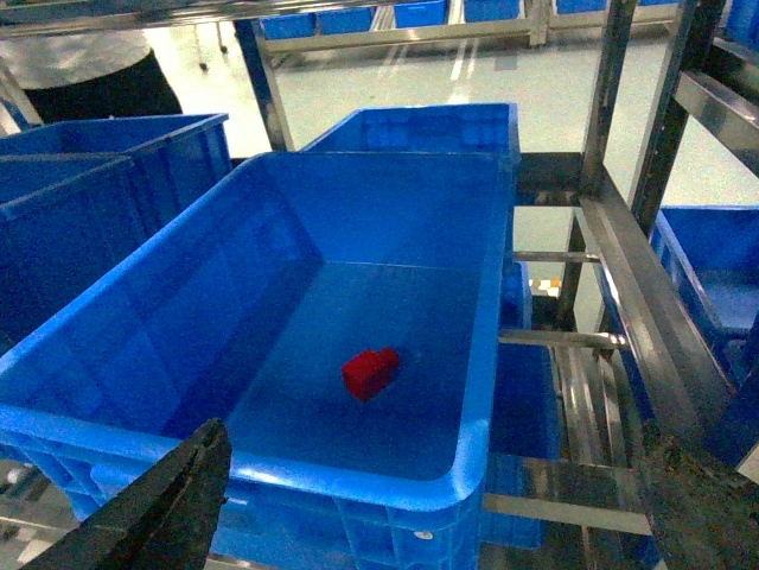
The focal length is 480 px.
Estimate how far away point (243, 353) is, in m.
0.549
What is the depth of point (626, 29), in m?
0.772
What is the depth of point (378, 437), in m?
0.446
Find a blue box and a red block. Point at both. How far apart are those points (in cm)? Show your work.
Blue box: pixel (314, 260), depth ≈ 69.2 cm
Red block: pixel (368, 373), depth ≈ 46.9 cm
Gap across the image ≈ 15.4 cm
Depth gap = 69.2 − 46.9 = 22.3 cm
Distance = √(gap across the image² + depth gap²) = √(15.4² + 22.3²) = 27.1 cm
